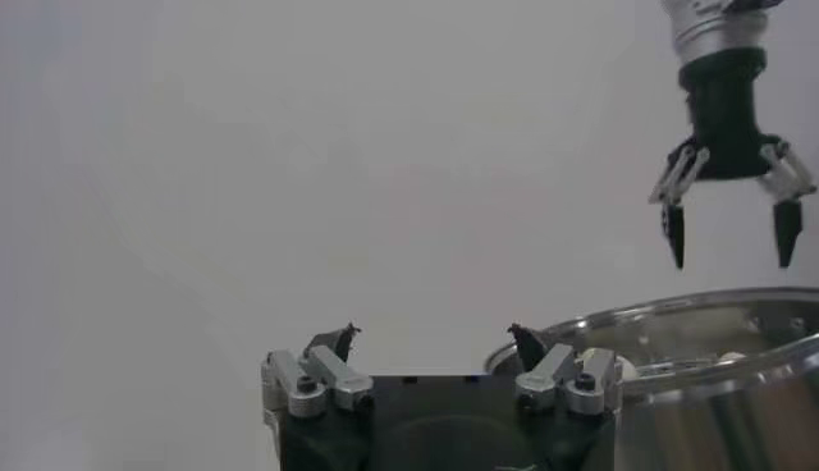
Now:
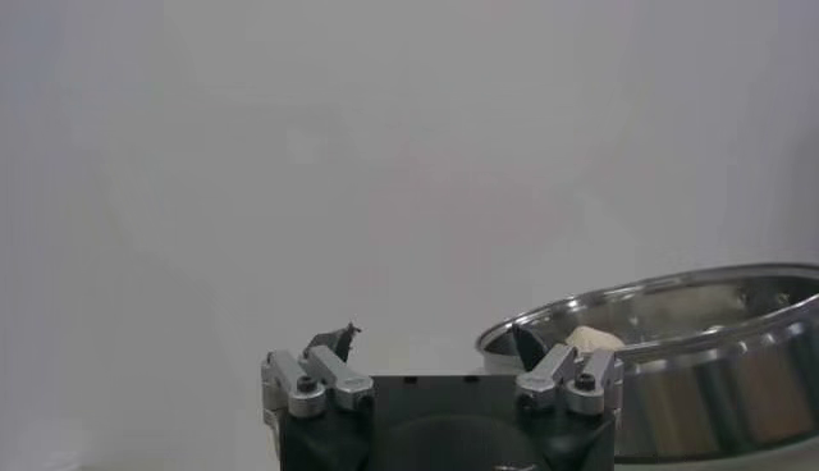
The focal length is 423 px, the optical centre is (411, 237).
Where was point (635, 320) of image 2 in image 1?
[645, 340]
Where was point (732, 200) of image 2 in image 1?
[741, 218]
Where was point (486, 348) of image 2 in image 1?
[495, 370]
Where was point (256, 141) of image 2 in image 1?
[264, 158]
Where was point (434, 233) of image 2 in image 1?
[441, 250]
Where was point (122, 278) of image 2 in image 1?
[129, 293]
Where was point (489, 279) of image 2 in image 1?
[496, 297]
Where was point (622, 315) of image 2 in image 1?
[632, 335]
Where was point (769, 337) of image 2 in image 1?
[788, 368]
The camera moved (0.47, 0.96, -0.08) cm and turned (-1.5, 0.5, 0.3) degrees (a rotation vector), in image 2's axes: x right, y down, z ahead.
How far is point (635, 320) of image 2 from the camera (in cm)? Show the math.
In image 1: (645, 340)
Lens distortion: small
Corrected for the turn = (645, 340) rotated by (1.5, -0.5, -0.3) degrees = (639, 327)
Disparity in y = 327 - 320 = 7 px, too small to triangulate
Estimated depth: about 48.4 cm
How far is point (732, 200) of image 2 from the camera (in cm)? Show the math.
In image 1: (741, 218)
Lens distortion: small
Corrected for the turn = (741, 218) rotated by (1.5, -0.5, -0.3) degrees = (735, 205)
Disparity in y = 205 - 200 = 5 px, too small to triangulate
Estimated depth: about 72.1 cm
